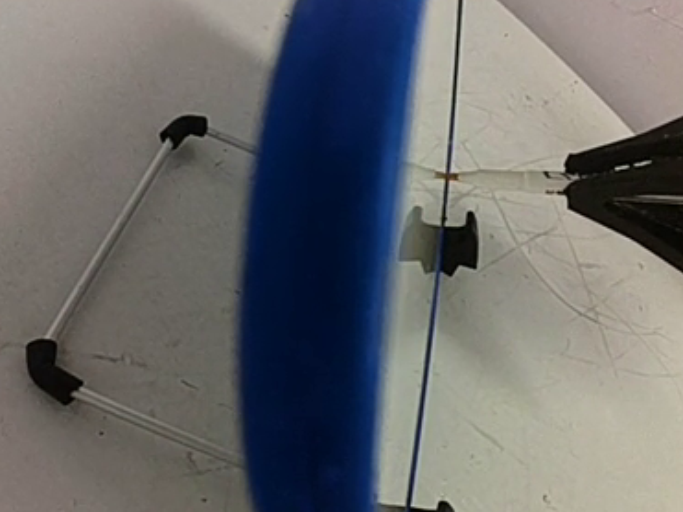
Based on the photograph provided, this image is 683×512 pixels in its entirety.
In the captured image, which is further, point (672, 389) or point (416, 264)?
point (672, 389)

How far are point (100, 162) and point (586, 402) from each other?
11.27 inches

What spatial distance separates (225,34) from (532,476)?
311 millimetres

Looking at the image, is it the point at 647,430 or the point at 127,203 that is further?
the point at 647,430

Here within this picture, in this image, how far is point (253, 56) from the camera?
0.374m

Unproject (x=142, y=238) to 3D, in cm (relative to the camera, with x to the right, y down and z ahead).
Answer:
(-8.5, -0.8, 26.0)

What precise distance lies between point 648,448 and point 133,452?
0.294 metres

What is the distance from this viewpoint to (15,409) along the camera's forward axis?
193mm

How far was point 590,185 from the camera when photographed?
24.2 cm

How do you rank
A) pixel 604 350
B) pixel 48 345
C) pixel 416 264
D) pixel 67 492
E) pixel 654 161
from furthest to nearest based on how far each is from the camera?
pixel 604 350, pixel 416 264, pixel 654 161, pixel 48 345, pixel 67 492

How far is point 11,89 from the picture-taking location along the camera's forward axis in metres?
0.272

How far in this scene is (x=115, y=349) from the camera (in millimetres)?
225

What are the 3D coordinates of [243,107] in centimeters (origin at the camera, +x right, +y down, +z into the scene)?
(-5.4, -8.2, 34.0)

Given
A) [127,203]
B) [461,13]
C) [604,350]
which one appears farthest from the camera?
[461,13]

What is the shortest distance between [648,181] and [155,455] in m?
0.214

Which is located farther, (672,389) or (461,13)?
(461,13)

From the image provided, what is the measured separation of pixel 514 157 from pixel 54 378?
358mm

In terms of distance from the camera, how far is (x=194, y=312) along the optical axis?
0.825 ft

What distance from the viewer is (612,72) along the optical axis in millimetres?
653

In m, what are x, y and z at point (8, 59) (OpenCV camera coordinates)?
(-0.171, -0.102, 0.281)

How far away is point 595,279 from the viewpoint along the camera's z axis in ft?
1.347

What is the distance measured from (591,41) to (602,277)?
368 millimetres

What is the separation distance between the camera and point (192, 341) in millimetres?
243
